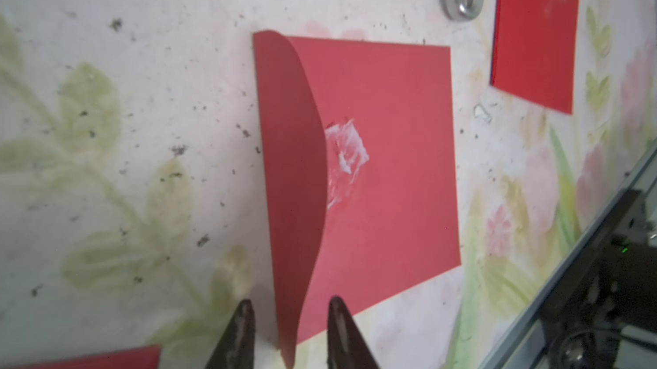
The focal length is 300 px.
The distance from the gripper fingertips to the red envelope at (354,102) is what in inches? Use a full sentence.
The red envelope at (354,102) is located 3.1 inches from the end effector's fingertips.

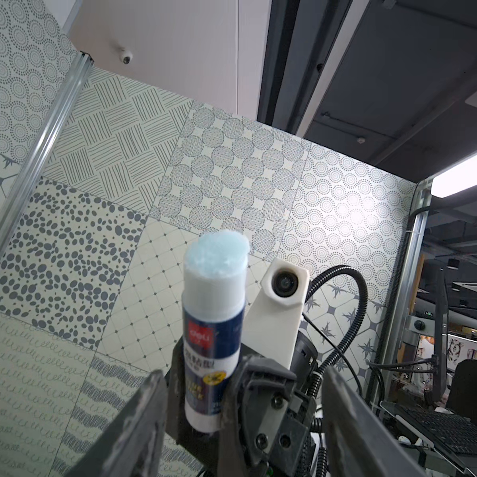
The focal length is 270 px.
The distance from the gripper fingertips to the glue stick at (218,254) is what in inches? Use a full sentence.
The glue stick is located 1.7 inches from the end effector's fingertips.

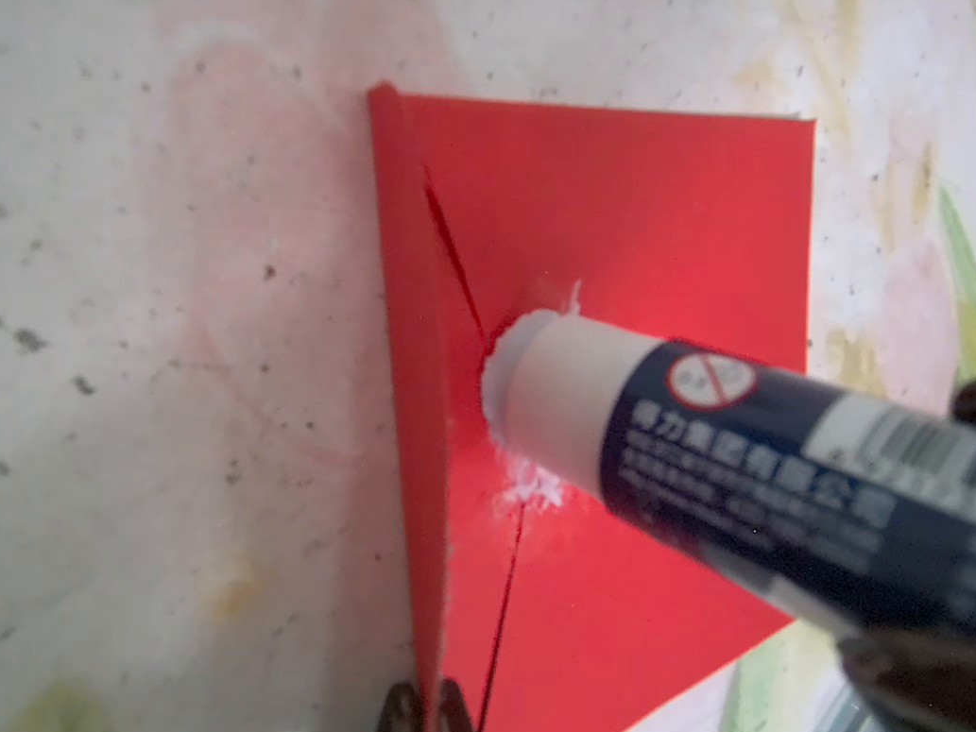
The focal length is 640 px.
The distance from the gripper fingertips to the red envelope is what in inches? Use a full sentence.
The red envelope is located 3.0 inches from the end effector's fingertips.

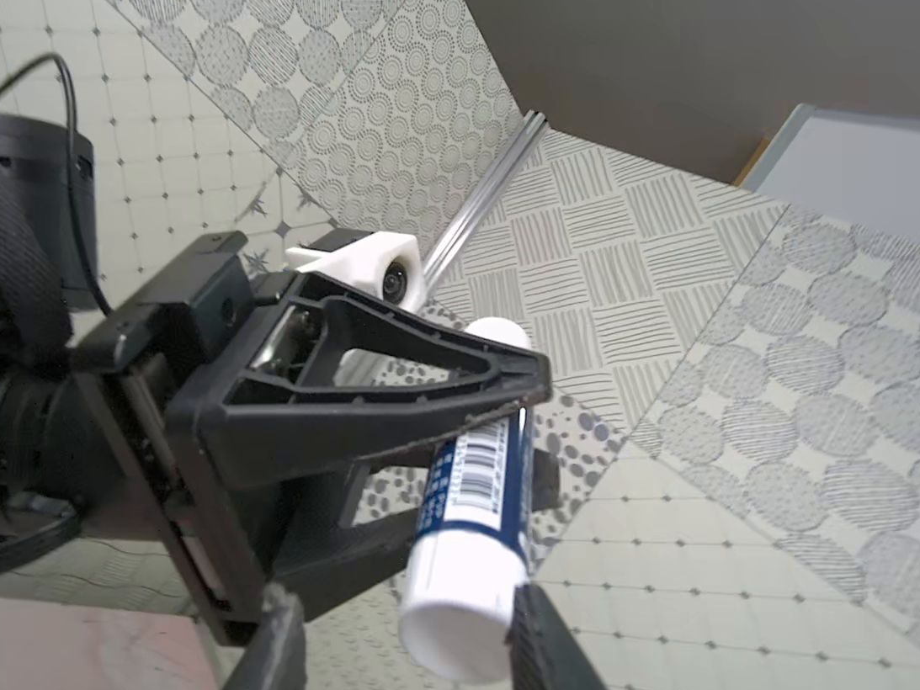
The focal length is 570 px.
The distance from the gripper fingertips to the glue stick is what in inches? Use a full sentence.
The glue stick is located 0.7 inches from the end effector's fingertips.

